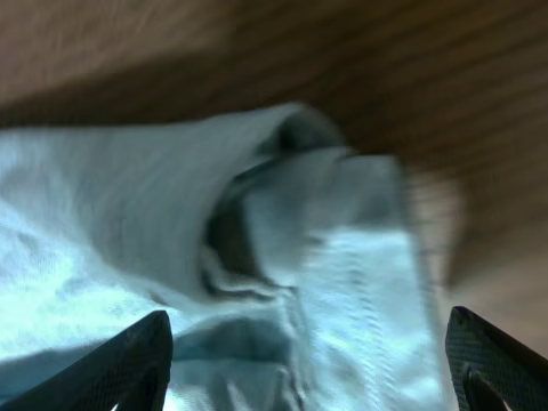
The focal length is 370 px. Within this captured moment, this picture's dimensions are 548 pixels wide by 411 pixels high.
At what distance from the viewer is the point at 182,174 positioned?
8.6cm

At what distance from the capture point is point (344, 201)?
8.7 cm

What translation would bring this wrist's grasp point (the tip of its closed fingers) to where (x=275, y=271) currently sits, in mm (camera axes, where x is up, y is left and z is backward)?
(18, 8, -1)

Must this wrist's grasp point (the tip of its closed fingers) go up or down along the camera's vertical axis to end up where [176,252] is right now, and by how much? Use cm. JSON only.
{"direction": "up", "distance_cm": 2.3}

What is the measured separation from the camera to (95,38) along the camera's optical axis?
0.088 m

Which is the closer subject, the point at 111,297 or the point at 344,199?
the point at 344,199

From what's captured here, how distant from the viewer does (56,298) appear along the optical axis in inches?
4.62

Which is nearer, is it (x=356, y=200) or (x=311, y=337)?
(x=356, y=200)

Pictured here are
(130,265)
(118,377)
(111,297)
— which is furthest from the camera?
(111,297)

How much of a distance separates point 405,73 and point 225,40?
3.9 cm

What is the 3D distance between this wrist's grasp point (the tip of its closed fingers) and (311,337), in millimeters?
16

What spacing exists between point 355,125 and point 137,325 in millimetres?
66

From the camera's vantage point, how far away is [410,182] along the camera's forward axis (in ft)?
0.281

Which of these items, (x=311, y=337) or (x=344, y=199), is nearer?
(x=344, y=199)

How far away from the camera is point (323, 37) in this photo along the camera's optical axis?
7.6 centimetres

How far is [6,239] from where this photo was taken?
0.361 ft

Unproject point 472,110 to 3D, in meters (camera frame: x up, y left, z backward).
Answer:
(0.020, -0.042, -0.075)

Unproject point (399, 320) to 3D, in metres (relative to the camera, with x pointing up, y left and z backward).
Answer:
(-0.033, -0.036, -0.102)

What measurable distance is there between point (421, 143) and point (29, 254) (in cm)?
11.0

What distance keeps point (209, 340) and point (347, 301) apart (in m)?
0.048

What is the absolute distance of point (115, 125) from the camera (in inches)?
3.81

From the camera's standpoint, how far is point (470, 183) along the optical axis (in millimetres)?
82

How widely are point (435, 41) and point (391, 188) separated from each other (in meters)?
0.033

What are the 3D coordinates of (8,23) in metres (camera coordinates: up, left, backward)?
(0.042, 0.061, -0.091)

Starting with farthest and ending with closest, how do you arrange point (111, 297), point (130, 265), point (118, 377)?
point (111, 297) → point (130, 265) → point (118, 377)

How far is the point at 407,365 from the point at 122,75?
111 mm

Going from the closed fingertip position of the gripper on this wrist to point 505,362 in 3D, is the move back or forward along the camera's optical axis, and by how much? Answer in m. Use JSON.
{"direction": "back", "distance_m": 0.029}
